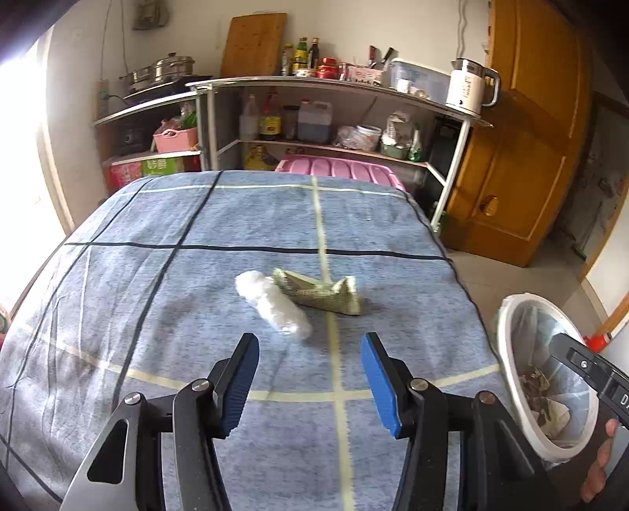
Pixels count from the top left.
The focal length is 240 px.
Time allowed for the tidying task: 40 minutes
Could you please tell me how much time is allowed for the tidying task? 40 minutes
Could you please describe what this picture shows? Two crumpled items lie on a blue checked cloth in front of dark gripper jaws, with cluttered kitchen-style shelves, a wooden door and a lined waste bin around them.
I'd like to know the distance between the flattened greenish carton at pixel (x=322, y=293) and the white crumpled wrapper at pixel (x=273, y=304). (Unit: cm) 4.3 cm.
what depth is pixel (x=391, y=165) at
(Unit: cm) 117.2 cm.
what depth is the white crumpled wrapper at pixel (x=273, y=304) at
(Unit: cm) 17.9 cm.
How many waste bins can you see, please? There is one waste bin.
